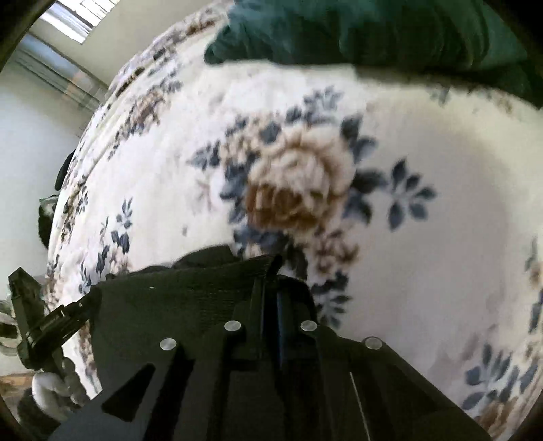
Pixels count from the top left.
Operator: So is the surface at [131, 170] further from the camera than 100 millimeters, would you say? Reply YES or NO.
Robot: YES.
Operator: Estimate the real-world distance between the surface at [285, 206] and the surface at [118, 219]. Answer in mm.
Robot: Roughly 282 millimeters in a straight line.
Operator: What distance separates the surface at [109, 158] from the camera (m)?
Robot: Looks like 0.360 meters.
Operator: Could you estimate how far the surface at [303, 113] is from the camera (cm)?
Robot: The camera is 19.5 centimeters from the surface at [303, 113].
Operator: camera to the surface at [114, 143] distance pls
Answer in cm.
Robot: 37.5 centimeters or so.
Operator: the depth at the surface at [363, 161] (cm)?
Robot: Maybe 16.2 centimeters.
